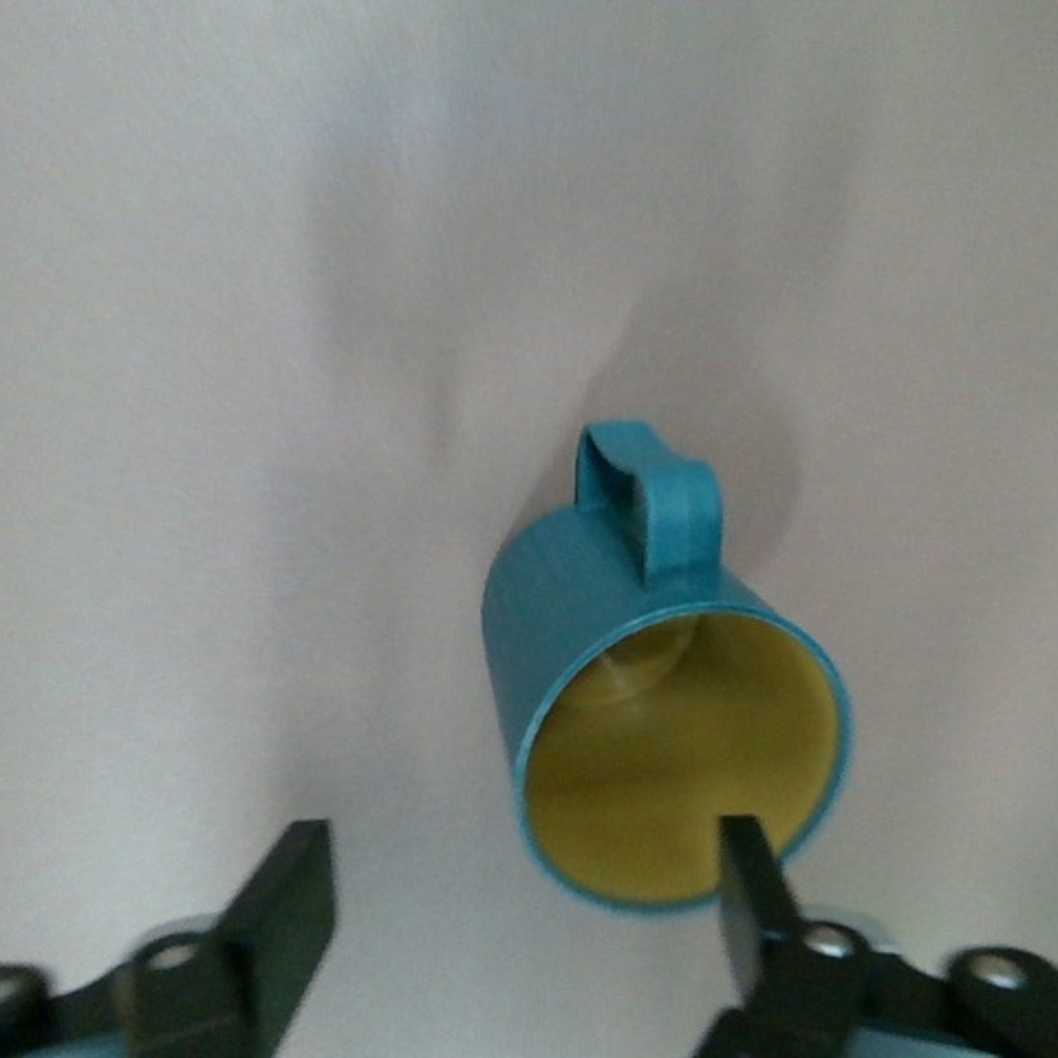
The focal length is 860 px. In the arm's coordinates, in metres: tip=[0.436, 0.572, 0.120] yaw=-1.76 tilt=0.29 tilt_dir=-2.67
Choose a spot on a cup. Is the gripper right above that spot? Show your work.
Cup: at (668, 706)
Going straight down, the gripper lands at: (507, 746)
Offset right in the picture ≈ 0.054 m
Offset up in the picture ≈ -0.025 m, after correcting for the viewing angle (in raw pixels, the point is above the landing spot)
Picture right, in the arm's axes = (cos(yaw), sin(yaw)) = (cos(-1.76), sin(-1.76)) = (-0.188, -0.982)
Picture up, in the arm's axes = (-sin(yaw), cos(yaw)) = (0.982, -0.188)
Move = offset right · picture right + offset up · picture up = 0.054 · (-0.188, -0.982) + (-0.025) · (0.982, -0.188) = (-0.035, -0.048) m
Goal = tip + move = (0.436, 0.572) + (-0.035, -0.048) = (0.401, 0.524) m
Length of the move = √((-0.035)² + (-0.048)²) = 0.059 m
Lined up (within 0.02 m)? 0.059 ≥ 0.02, so no
